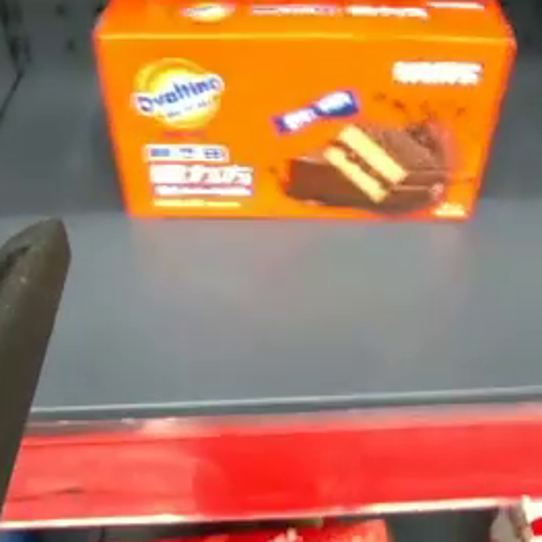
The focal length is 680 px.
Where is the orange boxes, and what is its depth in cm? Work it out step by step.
Position in the image: (301, 106)
Opposite edges: (107, 106), (495, 109)
Size in pixels = sqrt((495 - 107)**2 + (109 - 106)**2) = 388 px
Actual size ~ 17.2 cm
Distance = focal length * actual size / size in pixels = 680 * 17.2 / 388 = 30.1 cm
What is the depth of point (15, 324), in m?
0.100
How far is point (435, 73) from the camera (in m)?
0.286
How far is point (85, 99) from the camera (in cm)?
42.5
